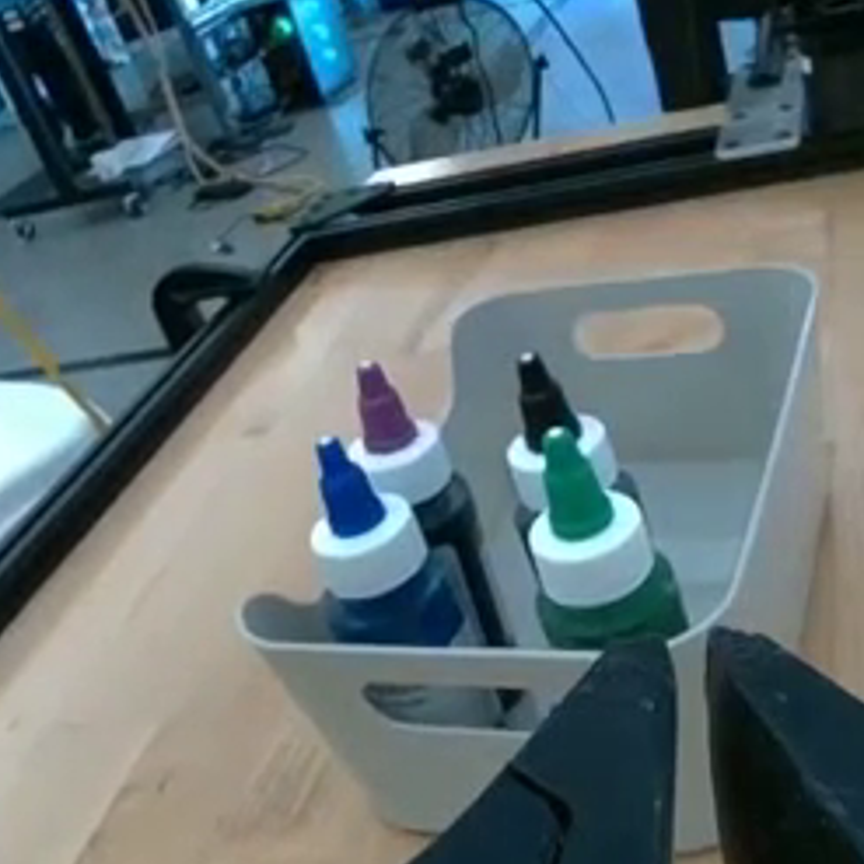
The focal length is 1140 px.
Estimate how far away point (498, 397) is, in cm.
46.5
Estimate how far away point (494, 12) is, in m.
3.33
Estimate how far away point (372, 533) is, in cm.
28.6
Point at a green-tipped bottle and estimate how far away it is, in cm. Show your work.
Location: (606, 571)
Edges: (528, 546), (646, 530)
Span in pixels = sqrt((646 - 528)^2 + (546 - 530)^2) = 119 px
Real span ≈ 2.8 cm
Distance from the camera = focal length * real span / span in pixels = 1140 * 2.8 / 119 = 26.8 cm
